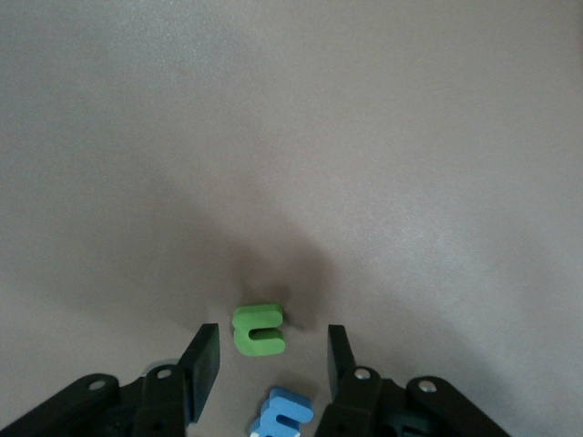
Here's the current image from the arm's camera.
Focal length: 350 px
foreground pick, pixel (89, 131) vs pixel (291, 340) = pixel (89, 131)
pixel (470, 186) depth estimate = 17.0 cm
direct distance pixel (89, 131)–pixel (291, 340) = 13.7 cm
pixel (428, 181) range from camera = 16.8 cm
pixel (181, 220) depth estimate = 16.5 cm
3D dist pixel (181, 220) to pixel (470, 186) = 13.9 cm
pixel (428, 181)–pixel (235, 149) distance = 9.2 cm
